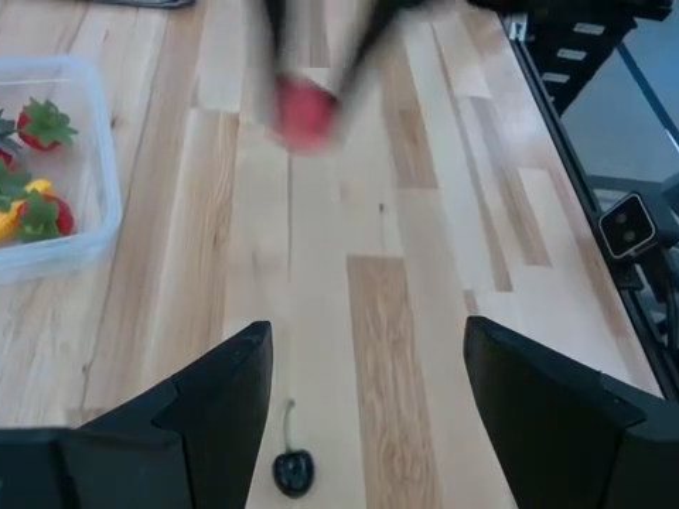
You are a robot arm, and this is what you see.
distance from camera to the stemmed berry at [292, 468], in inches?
10.2 in.
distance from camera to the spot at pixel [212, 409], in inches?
2.6 in.
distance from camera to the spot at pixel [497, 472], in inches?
11.4 in.
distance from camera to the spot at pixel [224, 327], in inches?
11.8 in.
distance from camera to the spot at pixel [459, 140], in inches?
18.1 in.
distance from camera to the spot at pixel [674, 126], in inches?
91.5 in.
